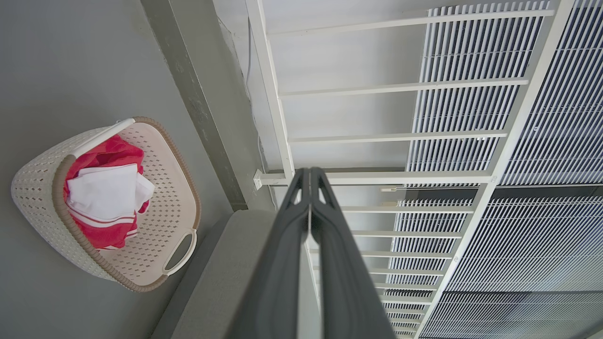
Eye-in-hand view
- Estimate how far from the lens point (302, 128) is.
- Estimated at 116.7 cm.
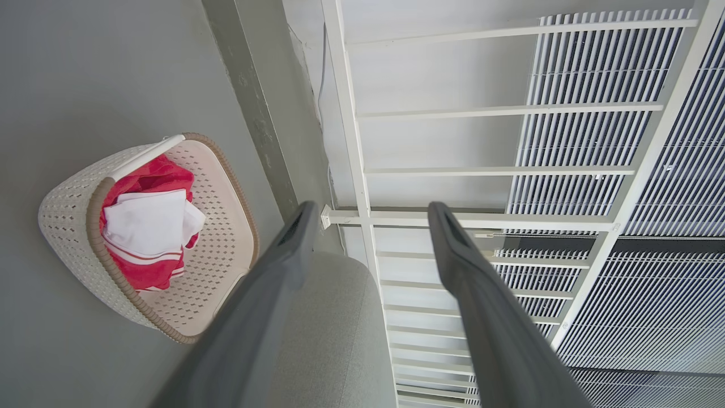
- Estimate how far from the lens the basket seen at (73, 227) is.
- Estimated at 28.7 cm.
